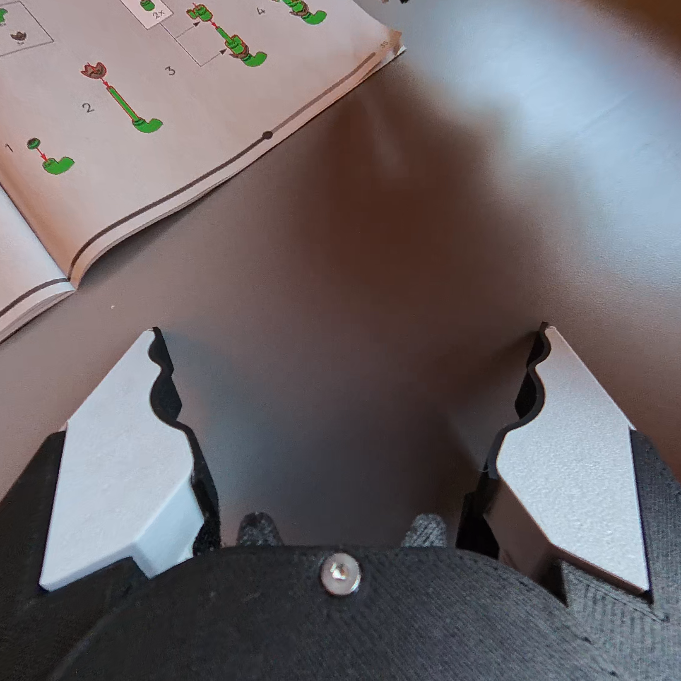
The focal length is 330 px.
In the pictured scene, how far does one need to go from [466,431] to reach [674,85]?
0.196 m

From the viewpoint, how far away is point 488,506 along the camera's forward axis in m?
0.069

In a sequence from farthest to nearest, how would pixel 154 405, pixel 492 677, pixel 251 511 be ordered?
pixel 251 511, pixel 154 405, pixel 492 677

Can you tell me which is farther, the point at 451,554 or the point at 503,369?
the point at 503,369

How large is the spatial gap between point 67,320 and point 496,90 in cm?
22.5

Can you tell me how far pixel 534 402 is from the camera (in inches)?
3.59

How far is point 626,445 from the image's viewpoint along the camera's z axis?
7.2 cm

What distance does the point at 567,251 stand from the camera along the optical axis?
0.143 m

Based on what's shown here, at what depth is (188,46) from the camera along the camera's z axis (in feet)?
0.565

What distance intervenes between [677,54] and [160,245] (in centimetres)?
26.5

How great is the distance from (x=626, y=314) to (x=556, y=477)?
112mm

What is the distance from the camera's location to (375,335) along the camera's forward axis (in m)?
0.141

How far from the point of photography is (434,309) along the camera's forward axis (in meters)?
0.141

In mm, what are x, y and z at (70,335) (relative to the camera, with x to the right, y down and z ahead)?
(-115, -2, 146)

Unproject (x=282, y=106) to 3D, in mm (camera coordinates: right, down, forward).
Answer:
(-27, -114, 164)

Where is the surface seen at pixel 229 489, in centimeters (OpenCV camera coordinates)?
(-4.3, 5.8, 13.1)

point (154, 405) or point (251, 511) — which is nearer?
point (154, 405)

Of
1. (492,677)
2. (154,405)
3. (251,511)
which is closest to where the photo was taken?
(492,677)

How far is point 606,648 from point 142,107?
0.236 metres

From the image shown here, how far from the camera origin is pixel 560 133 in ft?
0.506

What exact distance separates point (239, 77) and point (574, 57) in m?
0.167

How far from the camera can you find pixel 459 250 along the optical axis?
14.6 centimetres
